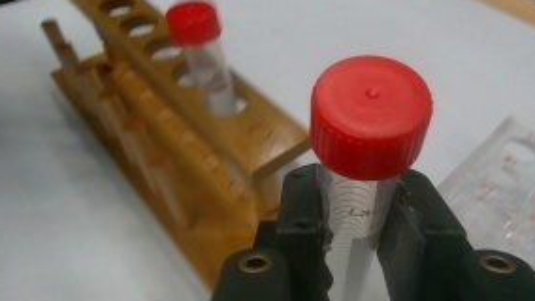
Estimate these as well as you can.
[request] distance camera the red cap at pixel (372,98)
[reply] About 5.6 centimeters
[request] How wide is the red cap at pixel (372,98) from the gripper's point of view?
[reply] About 1.6 centimeters
